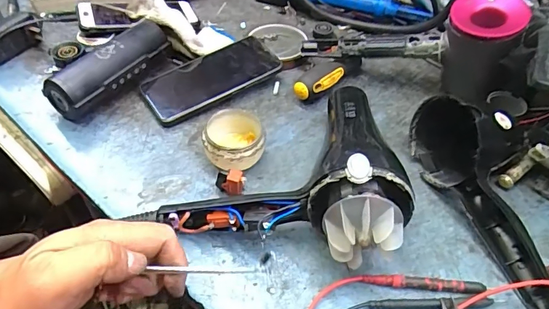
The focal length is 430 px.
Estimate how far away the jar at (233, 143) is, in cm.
44.0
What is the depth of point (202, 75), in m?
0.516
